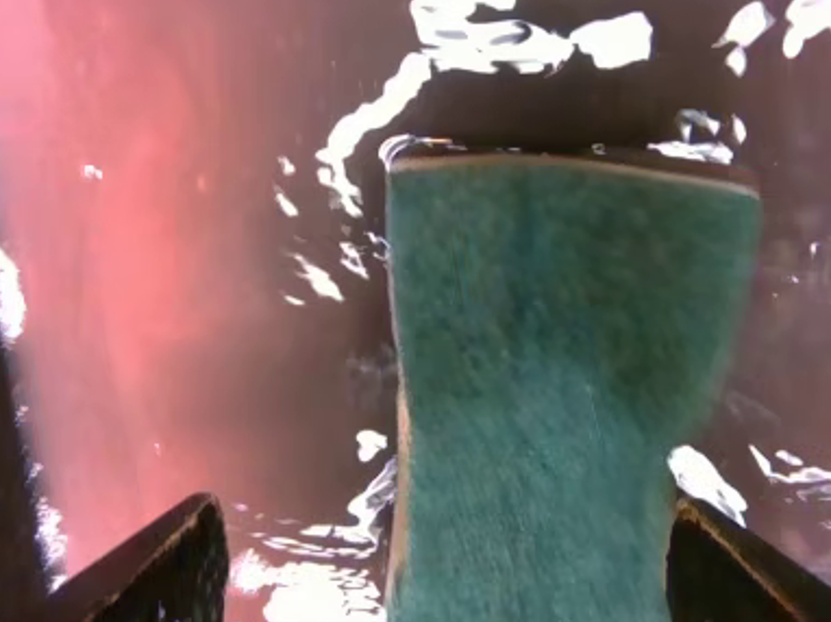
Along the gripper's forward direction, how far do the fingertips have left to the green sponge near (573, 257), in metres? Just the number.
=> 0.034
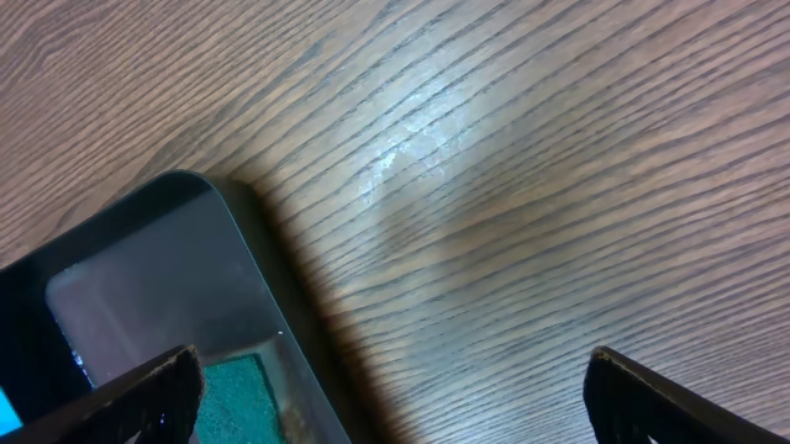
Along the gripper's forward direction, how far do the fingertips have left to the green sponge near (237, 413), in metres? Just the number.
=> 0.084
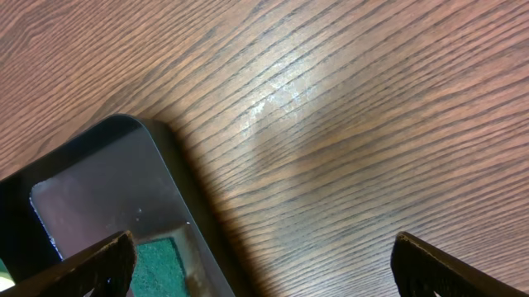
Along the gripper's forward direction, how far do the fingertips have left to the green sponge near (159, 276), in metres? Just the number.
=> 0.086
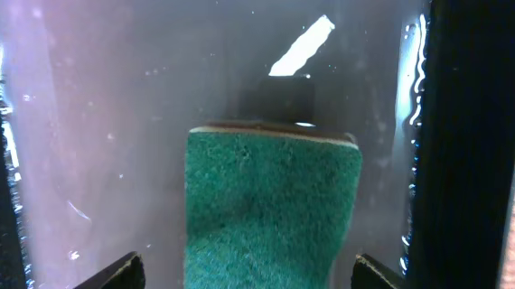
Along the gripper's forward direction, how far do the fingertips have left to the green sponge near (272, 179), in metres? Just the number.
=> 0.009
